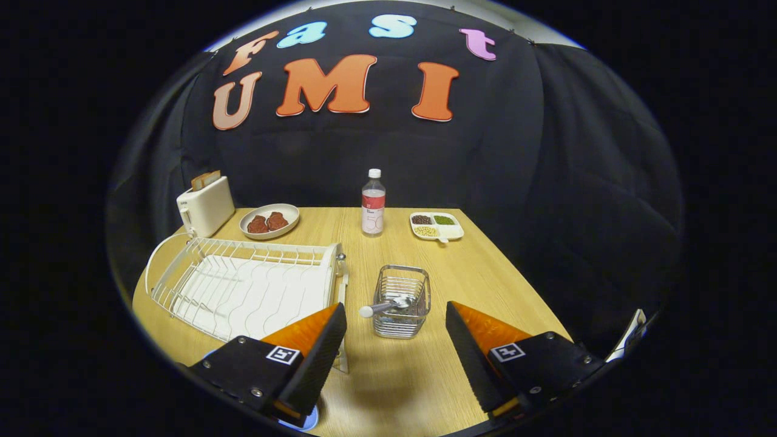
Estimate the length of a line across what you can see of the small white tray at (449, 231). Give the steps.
Physical span ≈ 15.1 cm
Edge pixels: (411, 225), (462, 228)
Span in pixels = √((462 − 411)² + (228 − 225)²) = 51 px
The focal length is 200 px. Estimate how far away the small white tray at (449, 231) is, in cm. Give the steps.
Distance = focal length × physical span / span in pixels = 200 × 15.1 / 51 = 59.2 cm
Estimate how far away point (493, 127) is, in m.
0.626
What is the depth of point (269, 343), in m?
0.074
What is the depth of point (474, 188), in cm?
77.2
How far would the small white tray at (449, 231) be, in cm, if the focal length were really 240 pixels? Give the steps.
Distance = focal length × physical span / span in pixels = 240 × 15.1 / 51 = 71.1 cm
